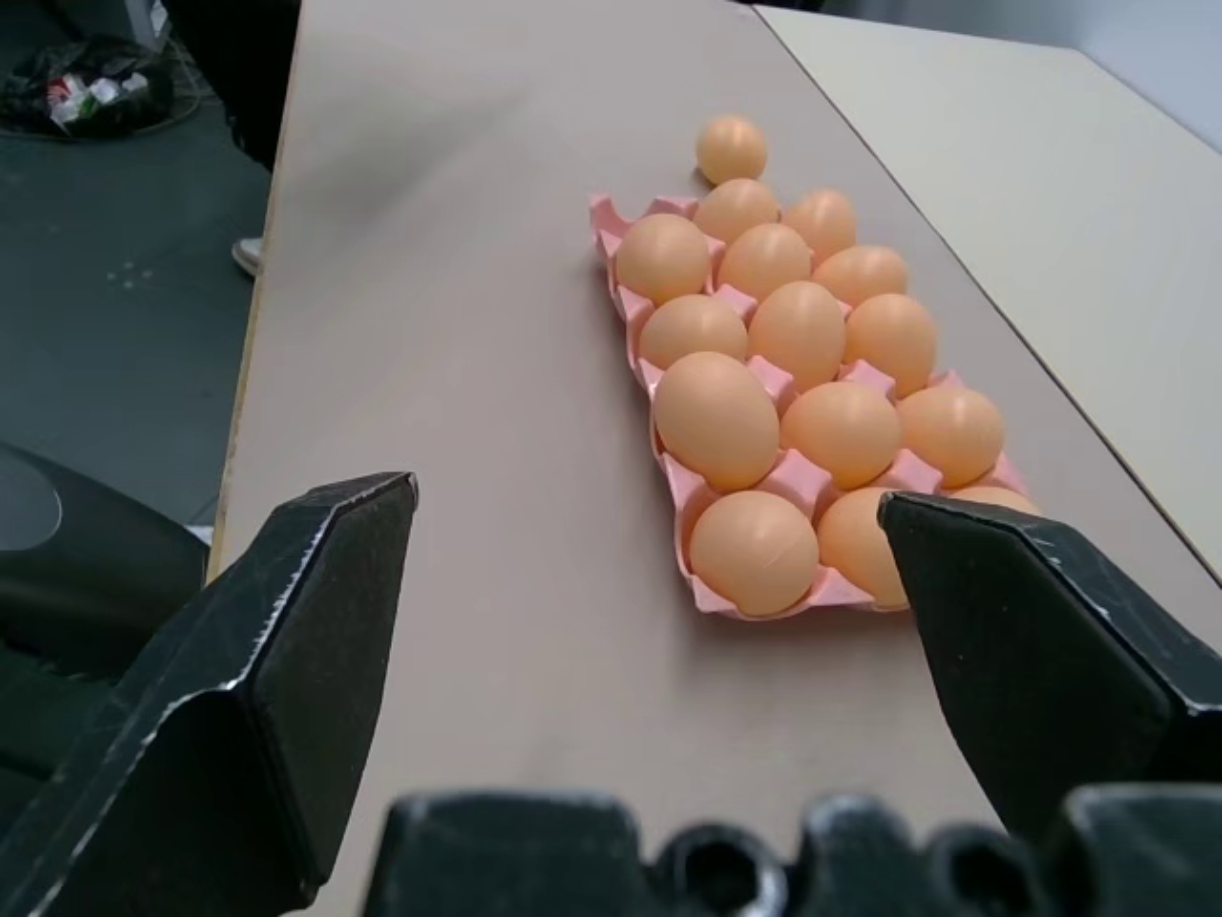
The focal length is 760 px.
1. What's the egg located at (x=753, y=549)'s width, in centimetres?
Approximately 3.8 cm
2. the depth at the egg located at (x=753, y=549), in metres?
Approximately 0.225 m
